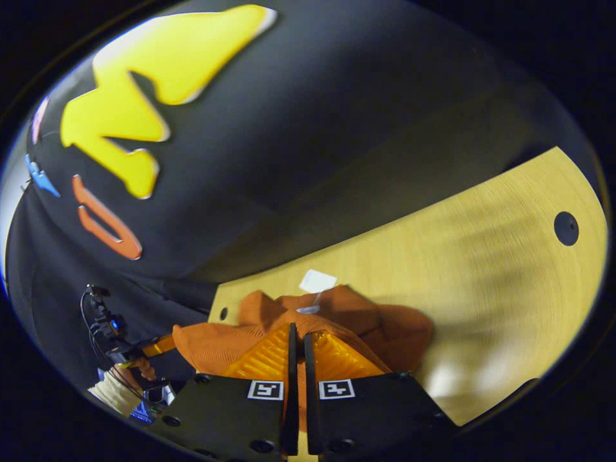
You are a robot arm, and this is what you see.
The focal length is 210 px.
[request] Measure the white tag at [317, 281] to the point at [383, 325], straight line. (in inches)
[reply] About 7.3 in
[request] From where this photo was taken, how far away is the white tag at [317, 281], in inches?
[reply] About 15.9 in
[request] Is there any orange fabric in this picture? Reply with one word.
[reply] Yes
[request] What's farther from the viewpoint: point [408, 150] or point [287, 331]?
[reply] Point [408, 150]
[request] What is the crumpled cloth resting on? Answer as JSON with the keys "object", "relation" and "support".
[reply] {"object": "crumpled cloth", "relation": "on", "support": "wooden tabletop"}
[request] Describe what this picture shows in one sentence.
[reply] A wide-angle view from a gripper shows its jaws over a crumpled orange cloth on a light wooden table, with a black surface bearing colourful shapes beyond it and another gripper-like device off to the left.
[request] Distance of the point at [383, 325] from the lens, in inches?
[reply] About 9.4 in
